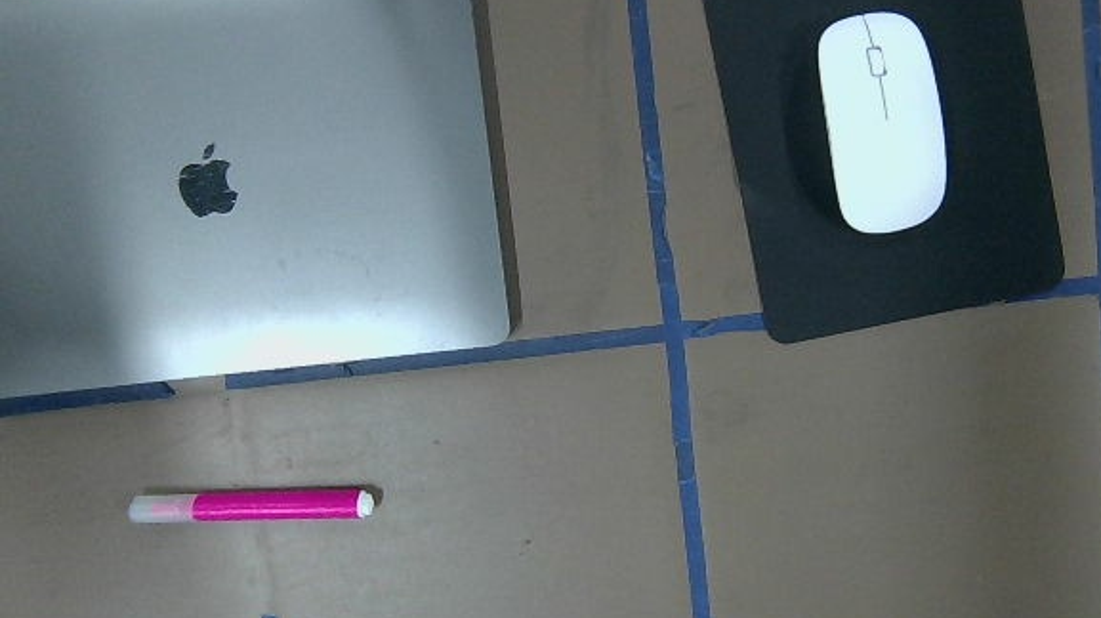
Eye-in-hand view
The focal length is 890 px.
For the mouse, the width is 5.9 centimetres.
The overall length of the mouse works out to 11.2 centimetres.
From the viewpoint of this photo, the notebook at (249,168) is 48.0 centimetres away.
